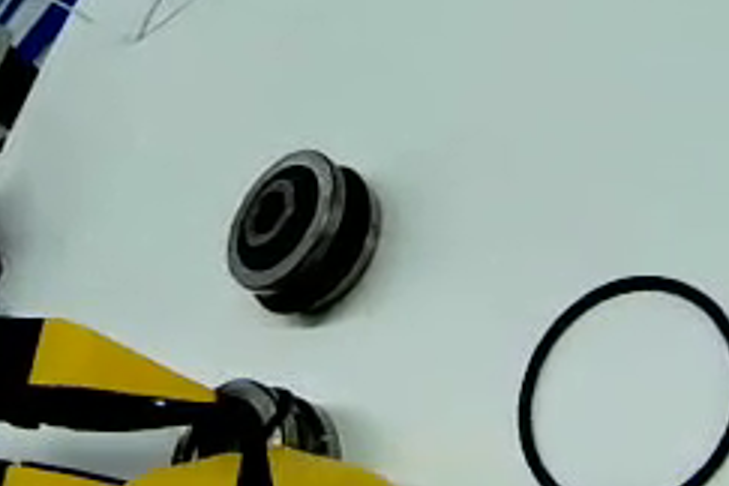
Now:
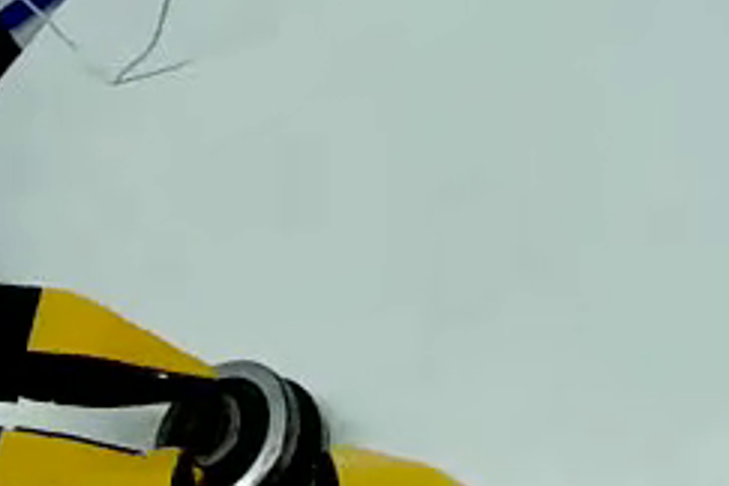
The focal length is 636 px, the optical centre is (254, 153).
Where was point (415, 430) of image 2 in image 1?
[442, 174]
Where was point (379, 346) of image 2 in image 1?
[398, 126]
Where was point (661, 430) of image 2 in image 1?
[644, 94]
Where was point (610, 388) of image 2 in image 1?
[592, 80]
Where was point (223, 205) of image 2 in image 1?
[250, 86]
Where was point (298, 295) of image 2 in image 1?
[325, 120]
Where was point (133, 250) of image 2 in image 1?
[182, 153]
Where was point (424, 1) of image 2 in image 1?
out of view
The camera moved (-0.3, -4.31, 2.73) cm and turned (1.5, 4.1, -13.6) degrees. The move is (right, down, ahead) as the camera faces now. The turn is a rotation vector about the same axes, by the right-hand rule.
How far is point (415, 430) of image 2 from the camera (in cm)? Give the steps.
In image 1: (442, 174)
Lens distortion: too large to triangulate
Estimated depth ≈ 13.0 cm
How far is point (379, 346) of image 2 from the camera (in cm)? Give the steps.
In image 1: (398, 126)
Lens distortion: too large to triangulate
Estimated depth ≈ 15.3 cm
